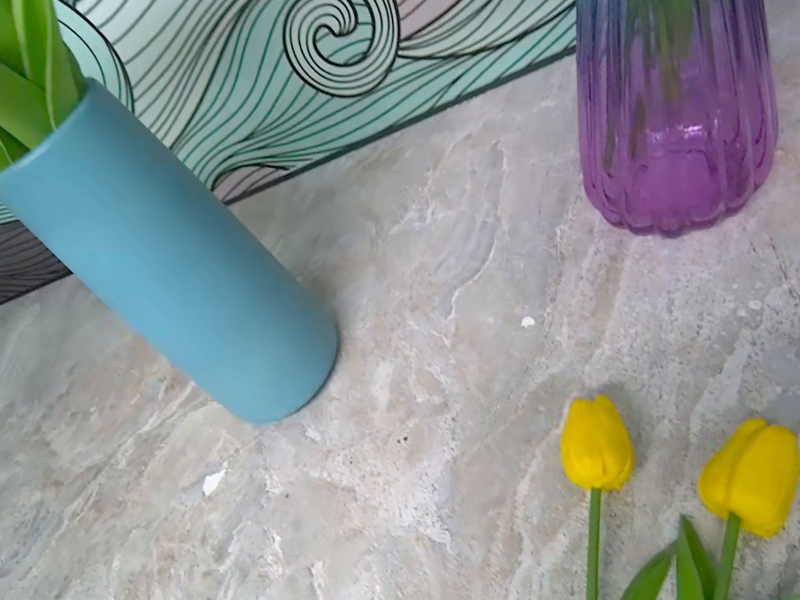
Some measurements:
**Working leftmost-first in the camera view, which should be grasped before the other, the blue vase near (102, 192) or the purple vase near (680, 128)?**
The blue vase

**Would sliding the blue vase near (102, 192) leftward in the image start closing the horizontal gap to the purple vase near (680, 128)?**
No

